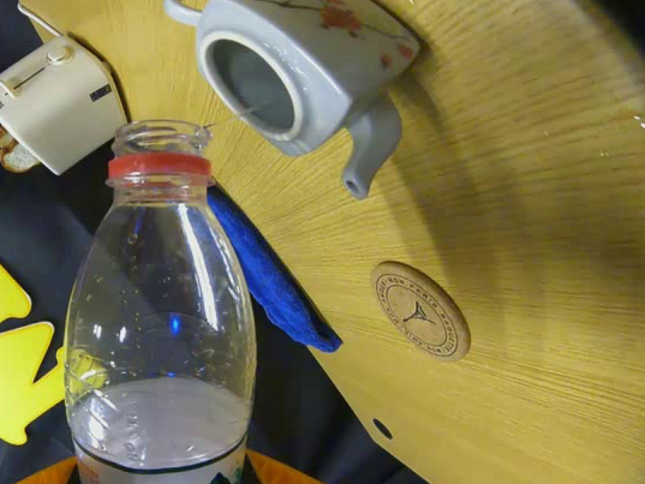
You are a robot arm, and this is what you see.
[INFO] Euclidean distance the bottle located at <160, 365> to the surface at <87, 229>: 52.9 cm
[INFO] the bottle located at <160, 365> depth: 8.3 cm
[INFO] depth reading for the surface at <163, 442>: 7.8 cm
